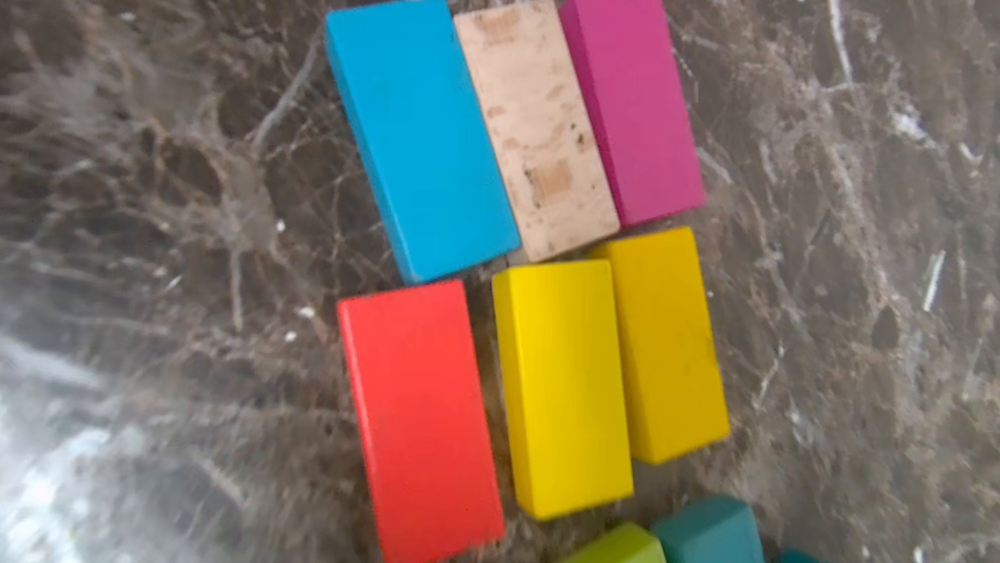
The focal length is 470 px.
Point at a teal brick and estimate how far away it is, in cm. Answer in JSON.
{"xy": [710, 555], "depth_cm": 13.7}
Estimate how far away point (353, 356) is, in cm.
10.7
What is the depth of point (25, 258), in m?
0.100
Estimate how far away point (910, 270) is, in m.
0.189
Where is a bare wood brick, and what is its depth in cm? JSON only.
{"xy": [536, 132], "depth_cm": 12.3}
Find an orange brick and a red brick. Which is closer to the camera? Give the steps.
Orange brick: pixel (667, 342), depth ~ 13.5 cm
Red brick: pixel (418, 425), depth ~ 11.1 cm
Compare the depths: 11.1 < 13.5
Answer: red brick
